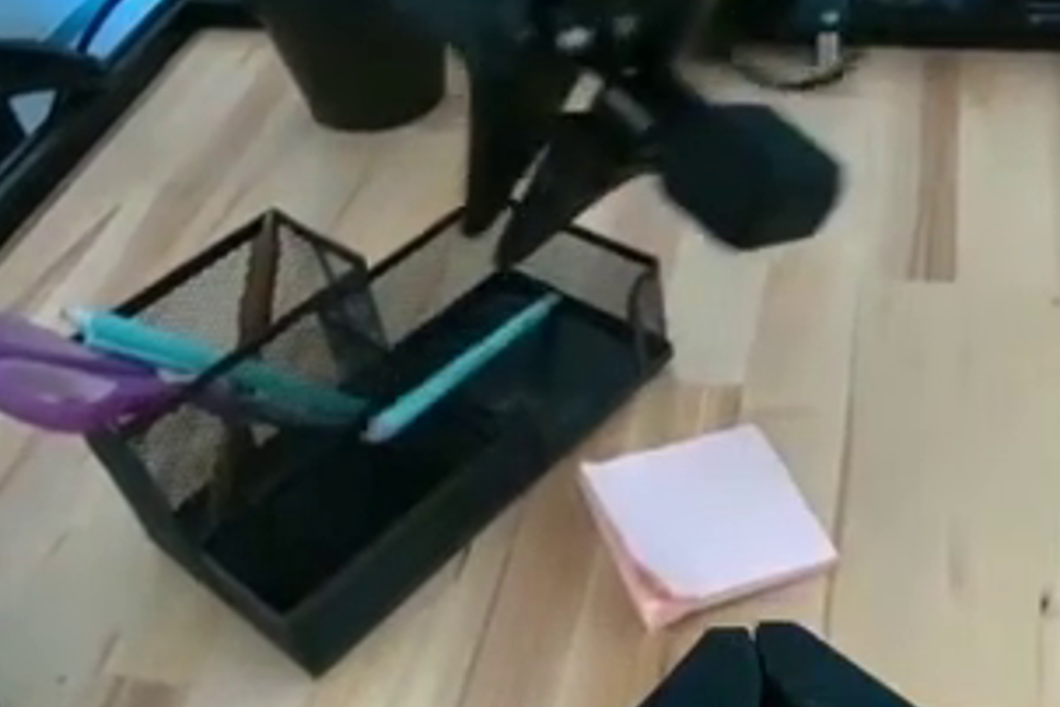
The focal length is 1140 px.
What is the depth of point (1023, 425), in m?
0.464
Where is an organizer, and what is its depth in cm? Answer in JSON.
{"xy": [309, 519], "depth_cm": 43.7}
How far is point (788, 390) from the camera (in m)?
0.485
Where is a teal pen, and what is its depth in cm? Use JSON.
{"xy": [425, 397], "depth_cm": 45.5}
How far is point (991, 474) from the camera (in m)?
0.447
